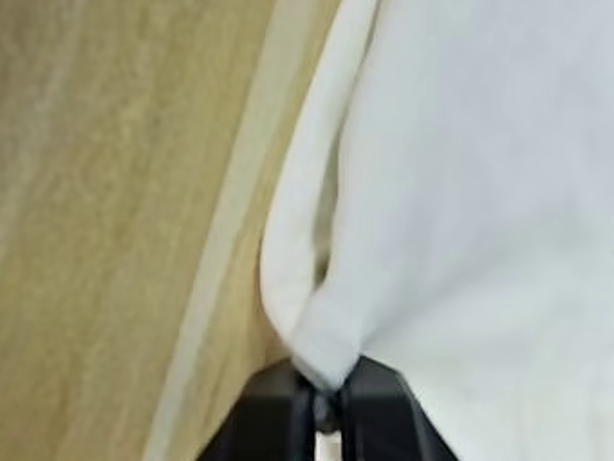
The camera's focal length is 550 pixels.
What depth would a depth sensor at the camera report for pixel column 463, row 241 in millimetres?
Answer:
Around 117 mm
How far does the camera sit from pixel column 197, row 6 in millimetres?
Answer:
Around 98 mm
What is the Euclidean distance between pixel column 313, row 15 and pixel column 463, row 241 in millimetres?
Answer:
Around 53 mm
Give me the range from the camera to pixel column 313, row 15. [millimetres]
Answer:
Around 111 mm
For my depth test, please say which of pixel column 186, row 420 and pixel column 557, row 445 is the farther object.
Answer:
Pixel column 557, row 445
How far is pixel column 400, row 6 from where the picture was taken in millimetres?
Answer:
Around 117 mm
Under 100 mm from the camera, pixel column 125, row 367? (Y/N)
Answer:
Y
If I drew a straight line from pixel column 125, row 367 to pixel column 400, row 6, how long would it be in millimetres?
Answer:
Around 86 mm
